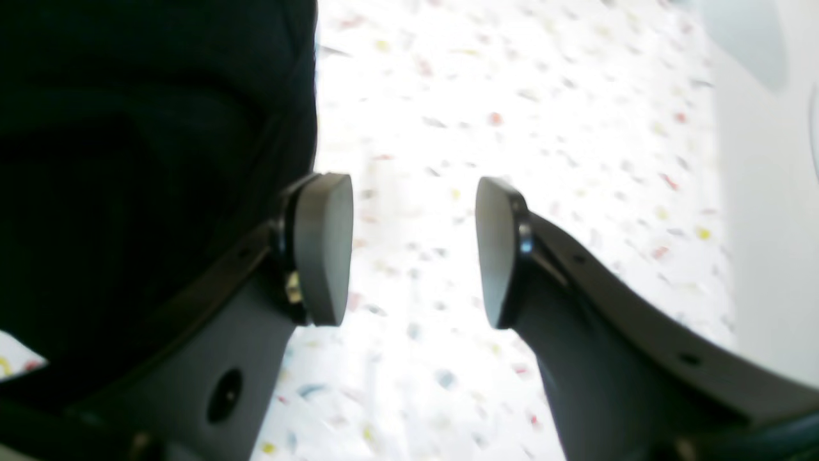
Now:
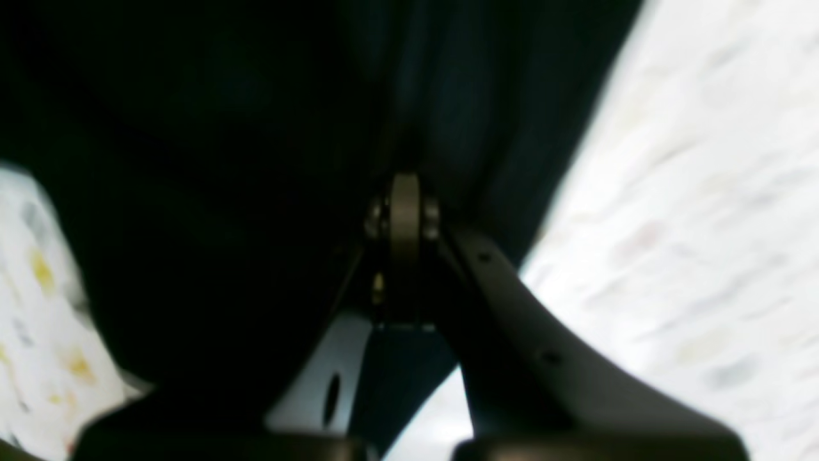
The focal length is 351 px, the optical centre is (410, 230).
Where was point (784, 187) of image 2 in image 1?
[445, 246]
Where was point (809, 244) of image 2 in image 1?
[474, 280]
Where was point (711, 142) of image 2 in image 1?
[388, 225]
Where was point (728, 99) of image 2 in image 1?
[391, 198]
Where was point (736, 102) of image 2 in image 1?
[397, 199]
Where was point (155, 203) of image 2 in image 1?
out of view
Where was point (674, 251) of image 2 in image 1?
[382, 300]
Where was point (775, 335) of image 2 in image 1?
[471, 346]
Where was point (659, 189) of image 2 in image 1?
[361, 259]
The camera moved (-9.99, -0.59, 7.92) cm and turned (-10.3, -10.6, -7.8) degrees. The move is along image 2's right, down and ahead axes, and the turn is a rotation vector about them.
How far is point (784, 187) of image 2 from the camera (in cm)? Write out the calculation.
Same point in image 1: (445, 246)
Lens distortion: small
With the camera's turn undone = (445, 246) rotated by (10.3, 10.6, 7.8) degrees = (515, 191)
Disparity in x = 515 - 784 = -269 px
Pixels from centre = 515 - 410 = 105 px
Depth = (focal length · move right - pixels from centre · move ahead) / disparity = (351 · (-9.99) - 105 · 7.92) / (-269) = (-3506.49 - 831.6) / (-269) = -4338.09 / (-269) = 16.1 cm
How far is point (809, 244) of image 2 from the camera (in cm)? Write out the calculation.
Same point in image 1: (474, 280)
Lens distortion: too large to triangulate
Depth ≈ 16.3 cm
